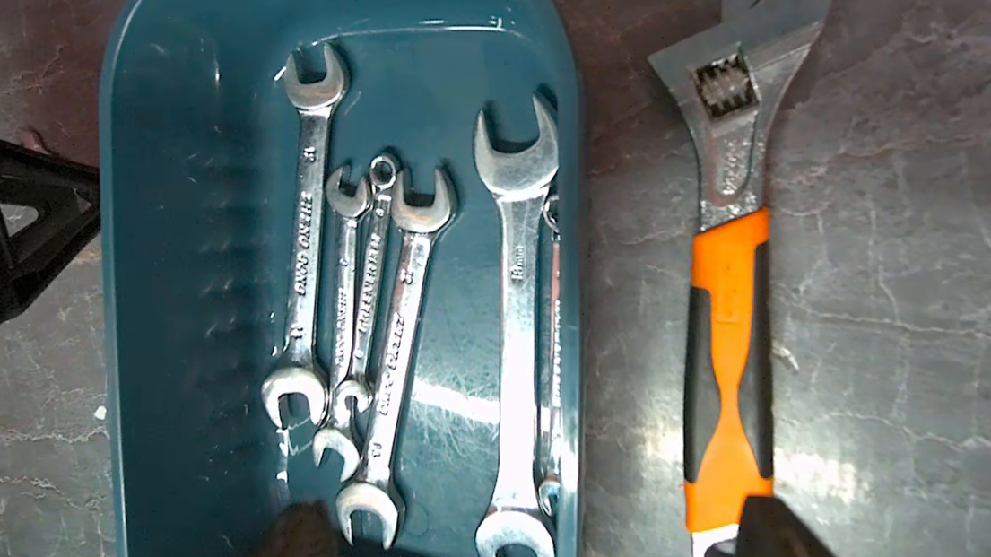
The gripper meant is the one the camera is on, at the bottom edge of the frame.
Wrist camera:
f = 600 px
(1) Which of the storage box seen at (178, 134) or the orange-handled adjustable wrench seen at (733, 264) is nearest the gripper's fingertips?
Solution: The orange-handled adjustable wrench.
